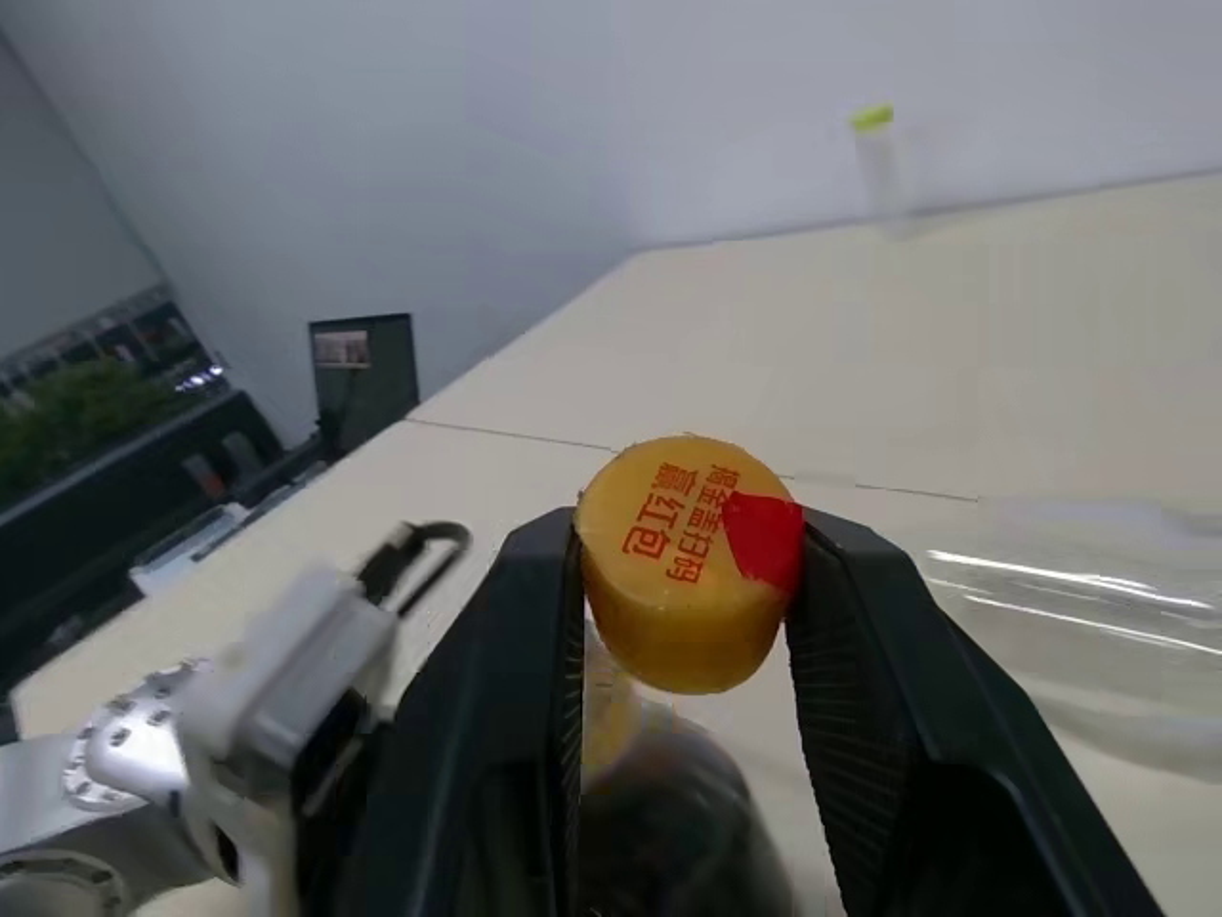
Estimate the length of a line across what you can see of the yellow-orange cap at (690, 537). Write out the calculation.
Actual span ~ 3.2 cm
Endpoints: (690, 436), (690, 694)
Span in pixels = 694 - 436 = 258 px
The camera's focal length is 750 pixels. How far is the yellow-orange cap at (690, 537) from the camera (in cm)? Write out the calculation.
Distance = focal length * actual span / span in pixels = 750 * 3.2 / 258 = 9.3 cm
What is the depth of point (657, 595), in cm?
8.3
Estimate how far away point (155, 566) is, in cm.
90.3
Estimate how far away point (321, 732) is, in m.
0.15
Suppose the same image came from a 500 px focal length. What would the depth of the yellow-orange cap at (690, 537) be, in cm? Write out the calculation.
Distance = focal length * actual span / span in pixels = 500 * 3.2 / 258 = 6.2 cm
